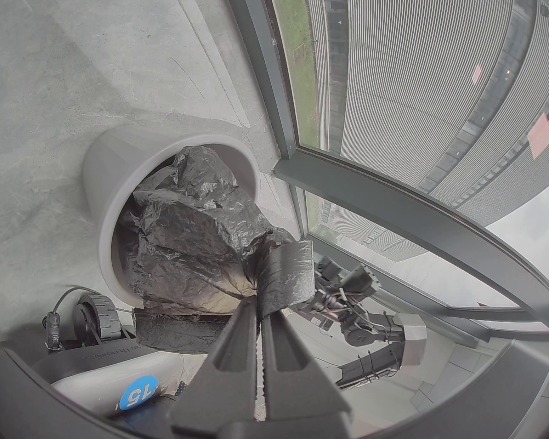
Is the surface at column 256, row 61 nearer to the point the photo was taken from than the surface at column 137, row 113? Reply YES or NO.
NO.
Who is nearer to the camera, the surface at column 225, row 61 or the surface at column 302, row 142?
The surface at column 225, row 61.
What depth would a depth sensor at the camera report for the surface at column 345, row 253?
About 1786 mm.
